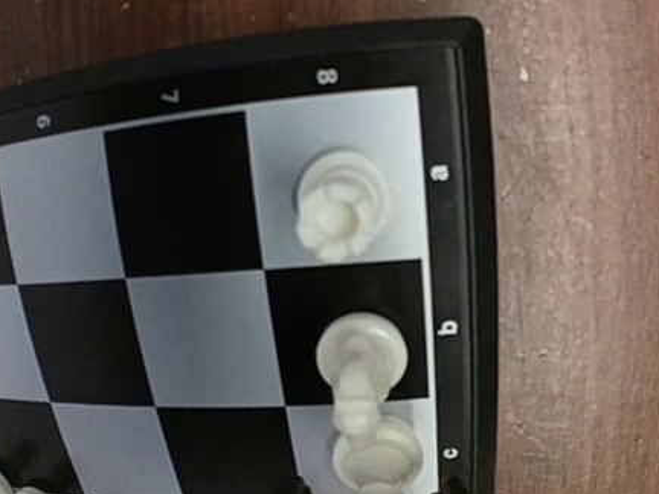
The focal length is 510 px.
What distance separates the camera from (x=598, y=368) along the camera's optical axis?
120 mm

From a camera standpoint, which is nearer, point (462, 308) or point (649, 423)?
point (462, 308)

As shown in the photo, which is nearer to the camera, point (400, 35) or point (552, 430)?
point (400, 35)

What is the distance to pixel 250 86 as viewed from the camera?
9.5 cm

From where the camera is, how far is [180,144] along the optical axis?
0.098 meters

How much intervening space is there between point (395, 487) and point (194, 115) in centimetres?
8.2

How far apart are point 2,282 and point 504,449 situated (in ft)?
0.449

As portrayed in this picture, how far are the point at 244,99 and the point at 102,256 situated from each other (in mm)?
46

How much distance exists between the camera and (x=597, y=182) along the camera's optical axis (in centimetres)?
10.9

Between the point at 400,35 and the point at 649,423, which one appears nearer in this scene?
the point at 400,35

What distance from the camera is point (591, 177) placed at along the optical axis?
109 millimetres

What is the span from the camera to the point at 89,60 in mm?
112

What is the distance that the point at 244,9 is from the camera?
0.349 feet

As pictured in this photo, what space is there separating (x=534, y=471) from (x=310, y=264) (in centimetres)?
9.0

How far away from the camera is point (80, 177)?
102 millimetres

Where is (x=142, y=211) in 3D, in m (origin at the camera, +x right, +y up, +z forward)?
(-0.039, 0.007, 0.102)

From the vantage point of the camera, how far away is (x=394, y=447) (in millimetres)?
101

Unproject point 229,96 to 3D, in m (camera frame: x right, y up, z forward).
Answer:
(-0.020, 0.029, 0.095)

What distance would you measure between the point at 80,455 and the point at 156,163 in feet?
0.266

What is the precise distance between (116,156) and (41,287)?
0.038m

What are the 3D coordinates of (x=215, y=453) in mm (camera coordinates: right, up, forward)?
(-28, -49, 115)
